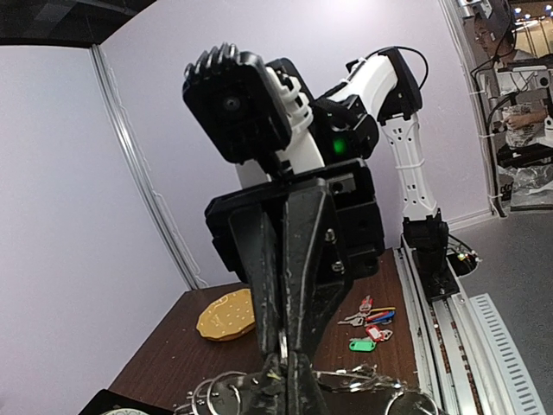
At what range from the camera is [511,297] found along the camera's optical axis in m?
0.398

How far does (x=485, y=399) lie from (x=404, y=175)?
38.5cm

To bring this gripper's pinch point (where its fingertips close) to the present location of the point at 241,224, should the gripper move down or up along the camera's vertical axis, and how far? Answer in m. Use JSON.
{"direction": "up", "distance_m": 0.048}

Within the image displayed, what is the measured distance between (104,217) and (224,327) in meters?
0.462

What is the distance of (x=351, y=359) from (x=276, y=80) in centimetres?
46.3

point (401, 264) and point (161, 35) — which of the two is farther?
point (161, 35)

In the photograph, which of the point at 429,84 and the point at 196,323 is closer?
the point at 429,84

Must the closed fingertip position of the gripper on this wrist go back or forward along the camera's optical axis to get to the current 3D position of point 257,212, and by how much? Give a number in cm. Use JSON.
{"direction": "forward", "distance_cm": 5.2}

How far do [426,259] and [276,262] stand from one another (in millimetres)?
509

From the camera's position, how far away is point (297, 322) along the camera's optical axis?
0.103m

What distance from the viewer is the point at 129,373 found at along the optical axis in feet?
1.944

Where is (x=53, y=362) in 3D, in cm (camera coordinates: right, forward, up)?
(-51.9, 45.0, -32.8)

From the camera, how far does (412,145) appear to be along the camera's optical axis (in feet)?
1.491

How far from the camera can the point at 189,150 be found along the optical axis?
832 mm

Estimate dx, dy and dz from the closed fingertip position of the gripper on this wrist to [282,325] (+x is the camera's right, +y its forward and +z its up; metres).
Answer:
(-0.002, 0.014, 0.010)

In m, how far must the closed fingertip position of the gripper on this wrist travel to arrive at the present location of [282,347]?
0.007

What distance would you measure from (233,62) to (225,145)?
0.134ft

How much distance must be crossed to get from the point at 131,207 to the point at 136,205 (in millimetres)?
25

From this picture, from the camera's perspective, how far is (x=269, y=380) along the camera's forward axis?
7.3 centimetres

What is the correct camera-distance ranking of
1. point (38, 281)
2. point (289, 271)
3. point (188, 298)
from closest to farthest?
point (289, 271) → point (38, 281) → point (188, 298)

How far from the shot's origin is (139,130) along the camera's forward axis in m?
0.845

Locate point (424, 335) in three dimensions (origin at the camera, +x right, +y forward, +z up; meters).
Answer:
(0.240, 0.431, -0.205)

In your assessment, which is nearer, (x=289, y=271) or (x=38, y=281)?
(x=289, y=271)

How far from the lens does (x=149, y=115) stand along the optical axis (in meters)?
0.818

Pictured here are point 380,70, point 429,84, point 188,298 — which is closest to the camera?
point 380,70

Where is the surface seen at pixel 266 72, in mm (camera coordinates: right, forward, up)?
(-8, 110, 59)

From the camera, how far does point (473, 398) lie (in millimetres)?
280
